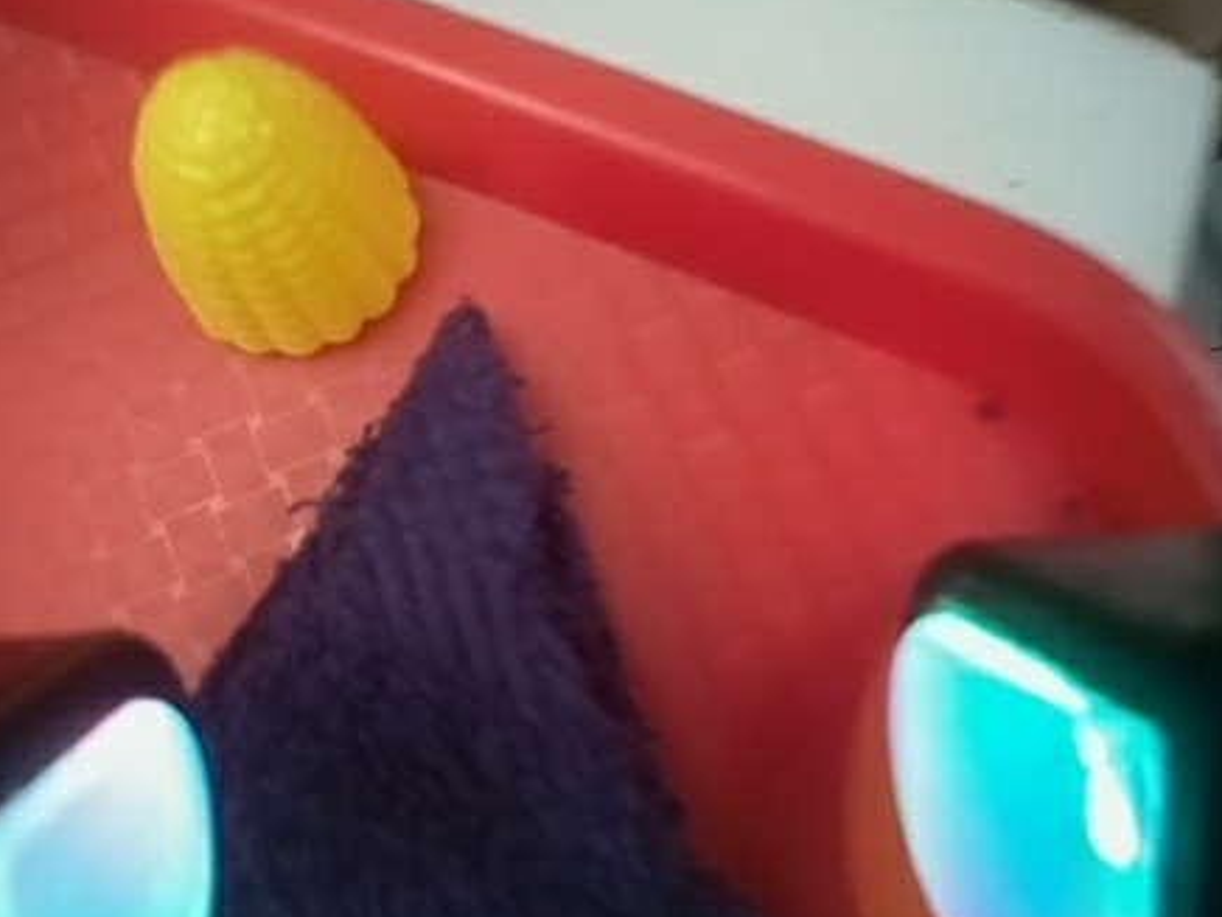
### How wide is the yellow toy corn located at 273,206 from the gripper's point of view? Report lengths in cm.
Around 2.8 cm.

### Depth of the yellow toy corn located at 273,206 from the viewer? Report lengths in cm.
Around 9.4 cm.

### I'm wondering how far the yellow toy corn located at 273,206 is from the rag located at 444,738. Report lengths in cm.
Around 5.9 cm.

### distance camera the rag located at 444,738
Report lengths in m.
Around 0.100 m.

